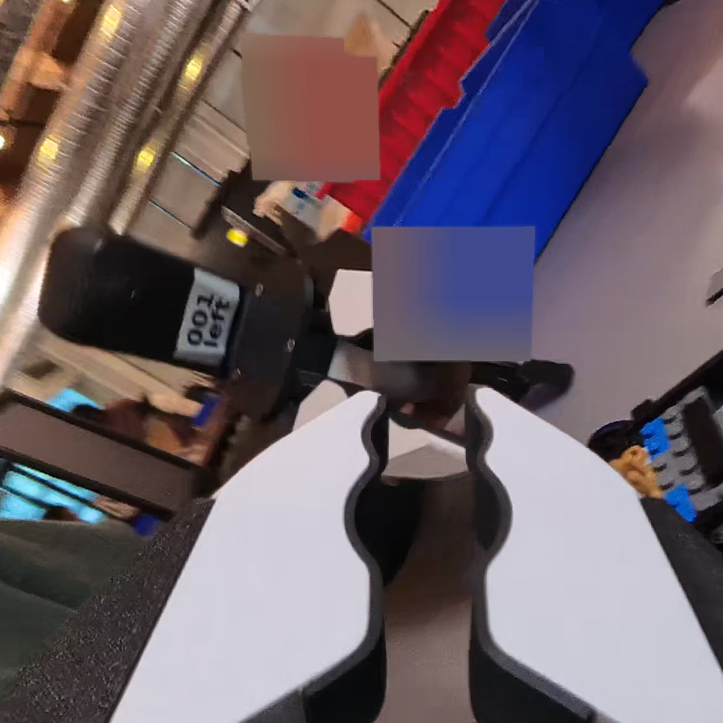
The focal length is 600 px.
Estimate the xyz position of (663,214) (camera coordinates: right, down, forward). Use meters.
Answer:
(0.163, -0.076, 0.319)

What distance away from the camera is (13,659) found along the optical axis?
1.046ft

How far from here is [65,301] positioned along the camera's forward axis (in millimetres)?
232

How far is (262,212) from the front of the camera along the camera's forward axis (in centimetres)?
196.2

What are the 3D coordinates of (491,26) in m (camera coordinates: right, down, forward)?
(0.154, -0.373, 0.729)

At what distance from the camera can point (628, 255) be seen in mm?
328

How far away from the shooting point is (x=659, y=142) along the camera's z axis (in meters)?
0.382

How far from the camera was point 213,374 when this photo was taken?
0.296m

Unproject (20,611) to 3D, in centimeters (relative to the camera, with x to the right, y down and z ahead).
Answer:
(-18.7, 14.2, 34.4)

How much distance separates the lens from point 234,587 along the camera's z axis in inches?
3.10

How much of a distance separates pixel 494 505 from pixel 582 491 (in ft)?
0.047

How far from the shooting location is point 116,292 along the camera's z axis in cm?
24.3

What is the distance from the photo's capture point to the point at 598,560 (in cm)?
7.7
